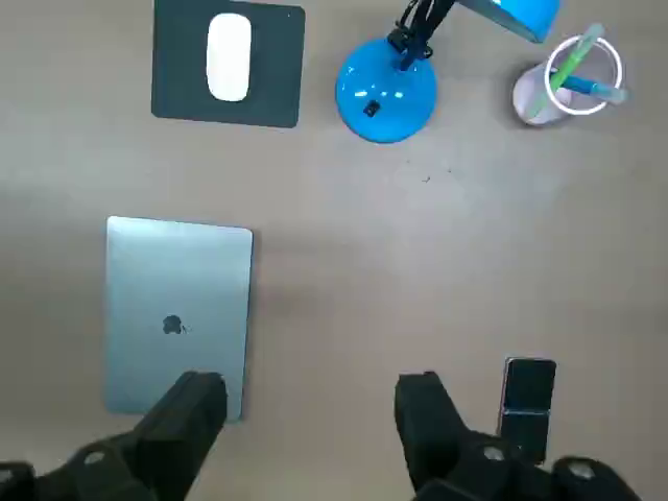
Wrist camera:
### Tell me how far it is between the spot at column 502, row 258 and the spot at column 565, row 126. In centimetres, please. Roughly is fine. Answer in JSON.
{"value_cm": 20}

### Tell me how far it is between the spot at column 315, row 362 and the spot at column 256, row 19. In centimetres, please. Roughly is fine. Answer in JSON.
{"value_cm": 49}

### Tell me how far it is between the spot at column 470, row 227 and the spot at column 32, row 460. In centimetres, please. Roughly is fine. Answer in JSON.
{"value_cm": 77}

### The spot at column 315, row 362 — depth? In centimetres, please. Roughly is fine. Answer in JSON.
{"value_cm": 61}

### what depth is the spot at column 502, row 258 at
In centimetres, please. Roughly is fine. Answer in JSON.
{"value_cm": 58}

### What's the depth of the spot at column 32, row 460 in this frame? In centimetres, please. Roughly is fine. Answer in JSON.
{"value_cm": 63}

